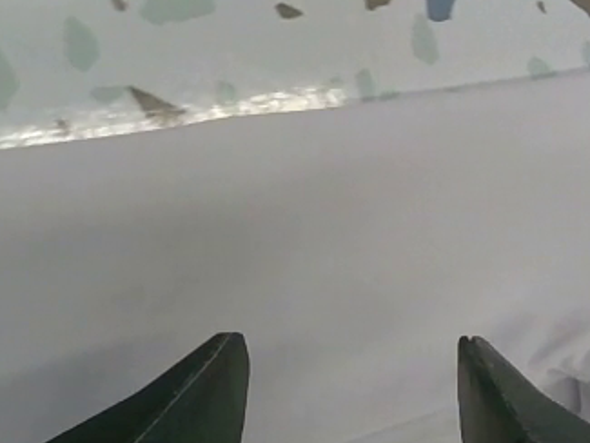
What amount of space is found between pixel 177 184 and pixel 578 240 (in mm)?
156

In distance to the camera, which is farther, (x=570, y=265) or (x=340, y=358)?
(x=570, y=265)

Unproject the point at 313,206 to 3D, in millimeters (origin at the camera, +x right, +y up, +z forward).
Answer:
(6, 5, 225)

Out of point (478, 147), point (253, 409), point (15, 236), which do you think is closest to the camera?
point (15, 236)

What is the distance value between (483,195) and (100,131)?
0.428 ft

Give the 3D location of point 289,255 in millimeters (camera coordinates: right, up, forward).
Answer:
(-1, -10, 222)

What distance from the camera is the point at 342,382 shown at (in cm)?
22.8

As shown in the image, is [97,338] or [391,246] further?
[391,246]

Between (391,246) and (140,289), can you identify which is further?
(391,246)

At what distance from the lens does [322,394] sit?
0.225 m

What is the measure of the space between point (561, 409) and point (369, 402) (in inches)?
5.45

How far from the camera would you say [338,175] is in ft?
0.749

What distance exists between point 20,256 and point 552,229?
0.598ft

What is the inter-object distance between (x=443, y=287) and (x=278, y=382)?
0.066 metres

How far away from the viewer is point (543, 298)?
26.0 centimetres

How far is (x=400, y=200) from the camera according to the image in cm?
23.7

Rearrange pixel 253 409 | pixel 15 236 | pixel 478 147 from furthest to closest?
pixel 478 147, pixel 253 409, pixel 15 236

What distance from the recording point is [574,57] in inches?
10.49

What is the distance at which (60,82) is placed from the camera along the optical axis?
0.199 meters

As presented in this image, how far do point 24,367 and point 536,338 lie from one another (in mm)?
173

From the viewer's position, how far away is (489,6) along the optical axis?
251 millimetres

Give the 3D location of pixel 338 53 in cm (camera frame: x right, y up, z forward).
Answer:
(1.4, 5.4, 22.9)

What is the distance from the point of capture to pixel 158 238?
20.8cm
